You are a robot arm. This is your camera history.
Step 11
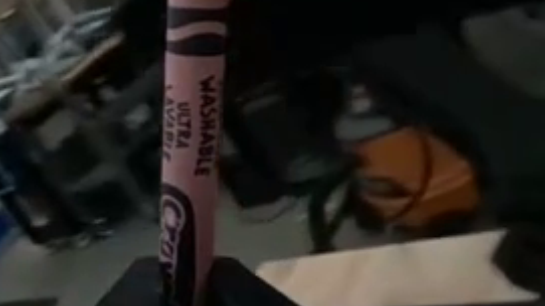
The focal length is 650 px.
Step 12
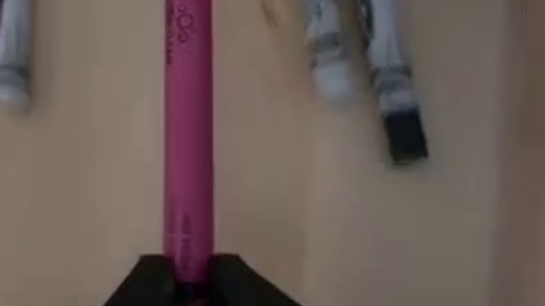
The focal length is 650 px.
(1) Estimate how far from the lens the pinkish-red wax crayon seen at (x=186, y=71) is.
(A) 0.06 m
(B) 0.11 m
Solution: B
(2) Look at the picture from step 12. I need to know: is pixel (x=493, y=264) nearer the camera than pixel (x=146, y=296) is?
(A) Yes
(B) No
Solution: B
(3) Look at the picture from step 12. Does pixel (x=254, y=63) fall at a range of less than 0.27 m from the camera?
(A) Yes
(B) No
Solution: A
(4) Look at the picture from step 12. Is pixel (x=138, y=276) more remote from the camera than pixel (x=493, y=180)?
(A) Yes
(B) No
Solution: B
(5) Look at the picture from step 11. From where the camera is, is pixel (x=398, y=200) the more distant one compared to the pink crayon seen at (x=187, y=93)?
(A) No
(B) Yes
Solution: B
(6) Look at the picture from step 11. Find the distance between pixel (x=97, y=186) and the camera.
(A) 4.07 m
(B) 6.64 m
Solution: A
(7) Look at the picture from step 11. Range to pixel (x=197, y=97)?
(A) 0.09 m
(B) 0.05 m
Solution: A
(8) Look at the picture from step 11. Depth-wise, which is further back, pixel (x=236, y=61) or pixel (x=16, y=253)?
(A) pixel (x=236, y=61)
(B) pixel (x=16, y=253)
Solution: B
